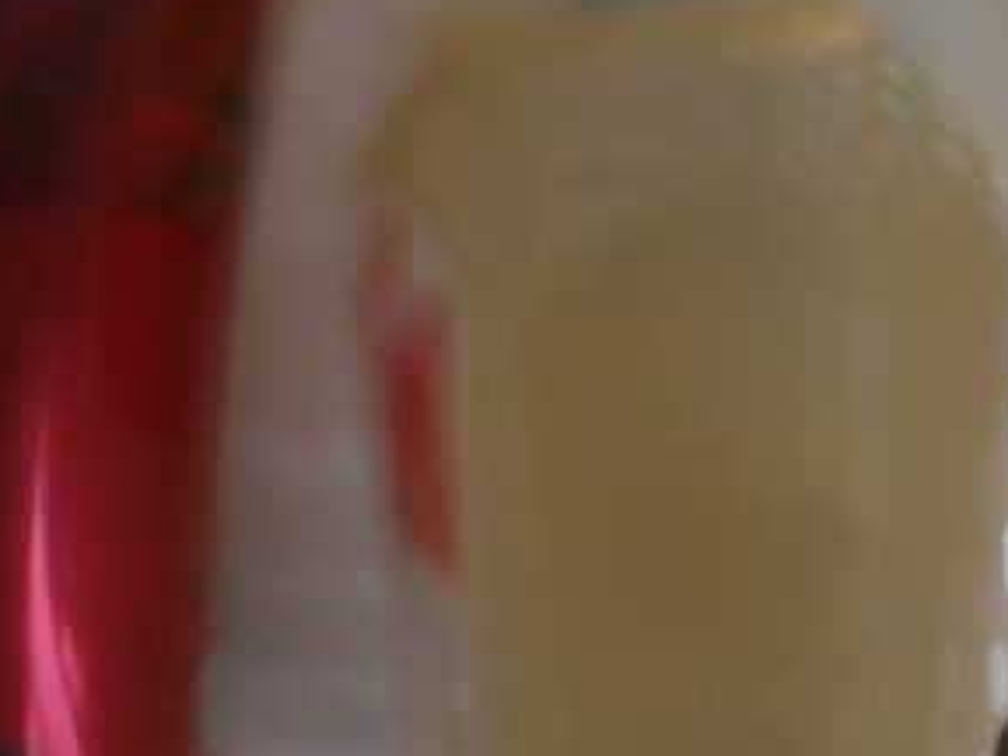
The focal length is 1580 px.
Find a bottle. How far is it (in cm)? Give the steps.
Pixel: (691, 281)
Edges: (390, 444), (999, 444)
Apparent size = 999 - 390 = 609 px
Actual size ≈ 7.7 cm
Depth = focal length × actual size / apparent size = 1580 × 7.7 / 609 = 20.0 cm
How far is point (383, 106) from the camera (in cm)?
19.8
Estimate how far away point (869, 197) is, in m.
0.193
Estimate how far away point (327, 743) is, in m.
0.218
